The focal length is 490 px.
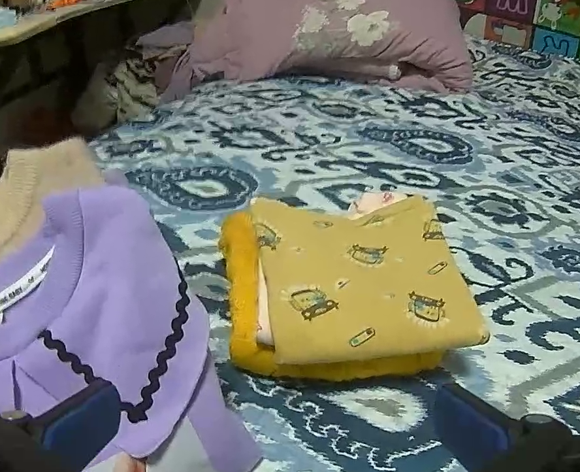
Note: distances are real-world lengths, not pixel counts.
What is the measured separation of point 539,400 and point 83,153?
42.5 centimetres

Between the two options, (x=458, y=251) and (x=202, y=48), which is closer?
(x=458, y=251)

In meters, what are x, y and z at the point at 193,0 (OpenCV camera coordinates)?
(-0.332, -0.835, 1.560)

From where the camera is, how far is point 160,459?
0.830 feet

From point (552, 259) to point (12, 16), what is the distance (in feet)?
4.014

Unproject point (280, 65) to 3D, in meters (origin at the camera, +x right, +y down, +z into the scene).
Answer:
(-0.020, -0.391, 1.073)

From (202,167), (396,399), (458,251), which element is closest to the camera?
(396,399)

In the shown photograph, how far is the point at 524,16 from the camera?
1.313 metres

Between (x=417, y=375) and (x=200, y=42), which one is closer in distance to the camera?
(x=417, y=375)

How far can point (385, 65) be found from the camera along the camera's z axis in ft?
3.422

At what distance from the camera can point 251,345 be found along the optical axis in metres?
0.365

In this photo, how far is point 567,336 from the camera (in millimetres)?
429

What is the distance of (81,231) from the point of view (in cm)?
26.1

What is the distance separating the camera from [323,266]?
1.212 ft

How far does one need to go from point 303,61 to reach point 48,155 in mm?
833

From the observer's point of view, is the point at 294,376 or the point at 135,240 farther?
the point at 294,376

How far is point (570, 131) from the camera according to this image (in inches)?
37.25

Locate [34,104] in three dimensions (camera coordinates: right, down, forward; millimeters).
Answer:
(-988, -529, 1671)

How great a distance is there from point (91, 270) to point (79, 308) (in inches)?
0.88

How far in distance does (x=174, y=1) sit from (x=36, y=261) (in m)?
1.584

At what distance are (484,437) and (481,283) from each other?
0.435 meters

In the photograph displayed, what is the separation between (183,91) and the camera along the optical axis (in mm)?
1321

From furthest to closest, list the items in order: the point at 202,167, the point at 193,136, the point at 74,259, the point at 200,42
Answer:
the point at 200,42 → the point at 193,136 → the point at 202,167 → the point at 74,259
